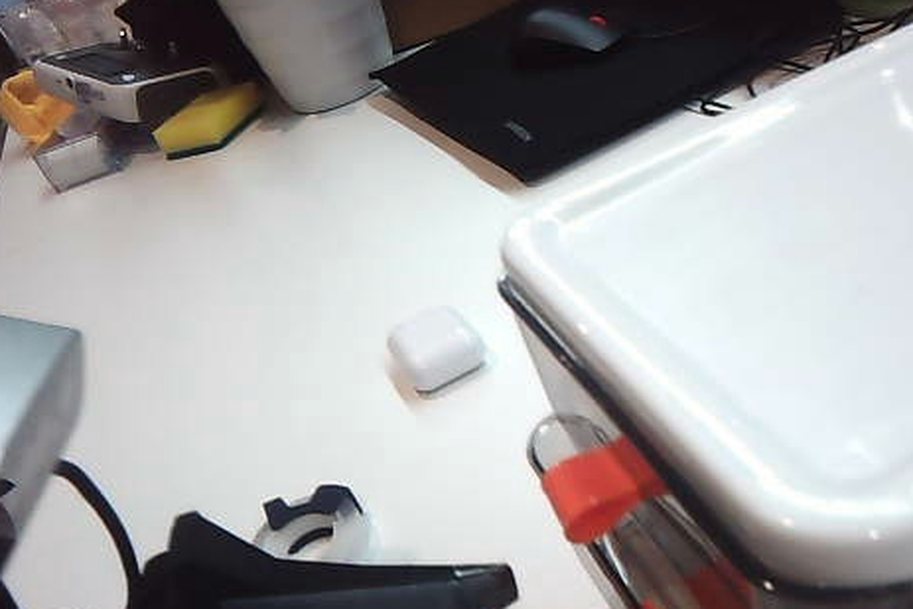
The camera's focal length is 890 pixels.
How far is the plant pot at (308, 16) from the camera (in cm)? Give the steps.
Physical span: about 13.3 cm
Edges: (253, 54), (381, 8)
Span in the image = sqrt((381 - 253)^2 + (54 - 8)^2) = 136 px
Depth = focal length * physical span / span in the image = 890 * 13.3 / 136 = 87.0 cm
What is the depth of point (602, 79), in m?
0.670
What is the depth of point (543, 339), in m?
0.183
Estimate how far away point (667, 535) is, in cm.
17.6
